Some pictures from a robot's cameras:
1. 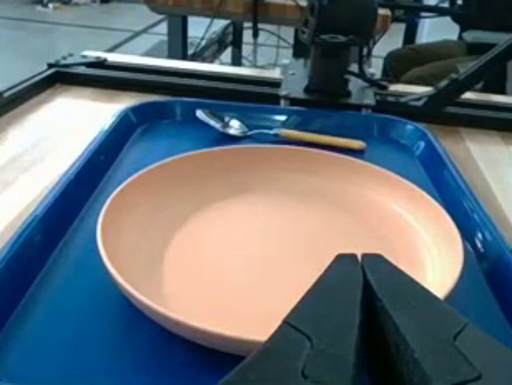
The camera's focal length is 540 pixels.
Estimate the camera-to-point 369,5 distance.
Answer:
65.4 cm
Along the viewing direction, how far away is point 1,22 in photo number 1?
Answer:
424.8 cm
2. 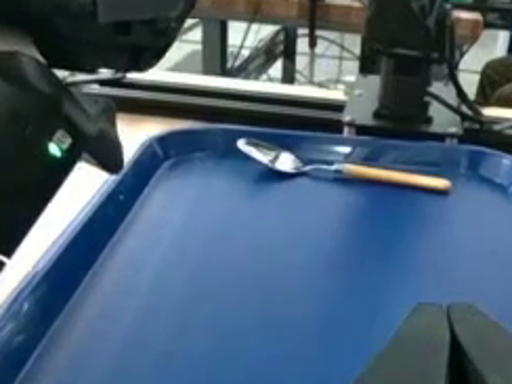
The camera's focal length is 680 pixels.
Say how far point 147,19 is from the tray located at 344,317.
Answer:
22.4 cm
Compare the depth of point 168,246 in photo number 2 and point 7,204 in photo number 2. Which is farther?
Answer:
Point 168,246 in photo number 2
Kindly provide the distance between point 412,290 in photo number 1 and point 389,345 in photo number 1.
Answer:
1.1 cm
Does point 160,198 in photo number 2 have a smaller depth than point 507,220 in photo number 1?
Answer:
No
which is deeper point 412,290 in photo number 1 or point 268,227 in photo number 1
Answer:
Point 268,227 in photo number 1
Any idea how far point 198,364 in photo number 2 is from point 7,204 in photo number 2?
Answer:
17.0 cm
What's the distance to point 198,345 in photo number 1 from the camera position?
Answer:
31.8 cm
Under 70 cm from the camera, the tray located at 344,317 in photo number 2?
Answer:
Yes
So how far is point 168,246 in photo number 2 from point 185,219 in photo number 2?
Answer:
4.3 cm
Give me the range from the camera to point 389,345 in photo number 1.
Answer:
7.7 cm
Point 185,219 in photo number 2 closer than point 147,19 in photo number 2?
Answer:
No
